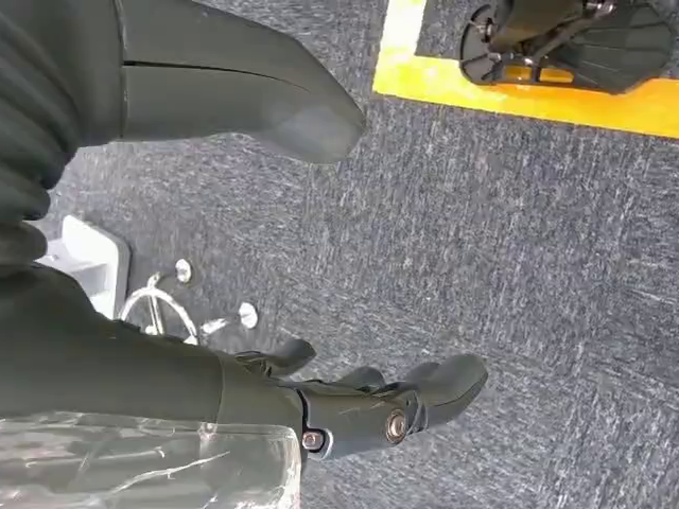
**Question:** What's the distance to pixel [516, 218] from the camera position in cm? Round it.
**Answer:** 63 centimetres

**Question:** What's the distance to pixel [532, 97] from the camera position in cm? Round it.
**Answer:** 60 centimetres

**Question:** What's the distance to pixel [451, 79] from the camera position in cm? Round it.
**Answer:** 66 centimetres

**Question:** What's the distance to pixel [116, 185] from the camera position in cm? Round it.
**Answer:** 119 centimetres

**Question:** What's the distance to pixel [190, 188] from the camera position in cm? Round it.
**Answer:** 103 centimetres

